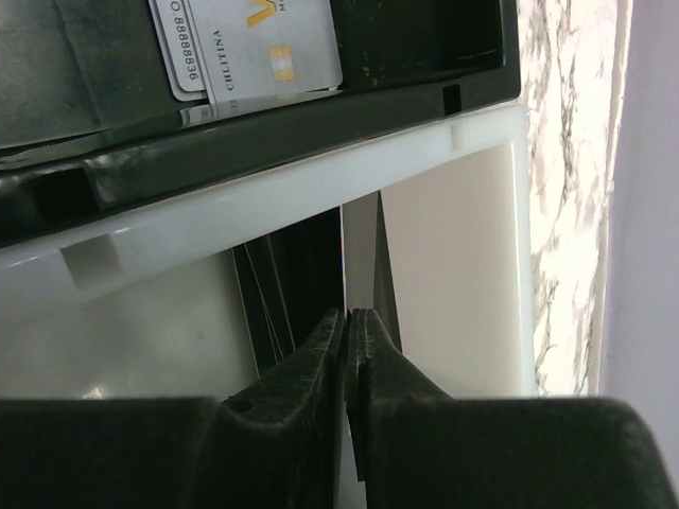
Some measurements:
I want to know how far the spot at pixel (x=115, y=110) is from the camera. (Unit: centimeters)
Roughly 13.8cm.
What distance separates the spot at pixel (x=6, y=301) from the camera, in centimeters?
Roughly 6.4cm.
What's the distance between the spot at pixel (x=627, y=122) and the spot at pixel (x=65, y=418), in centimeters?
Roughly 46.5cm.
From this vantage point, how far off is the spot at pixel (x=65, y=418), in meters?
Roughly 0.034m.
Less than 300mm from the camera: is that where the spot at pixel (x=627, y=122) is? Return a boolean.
False
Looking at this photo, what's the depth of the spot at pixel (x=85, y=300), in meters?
Roughly 0.070m.
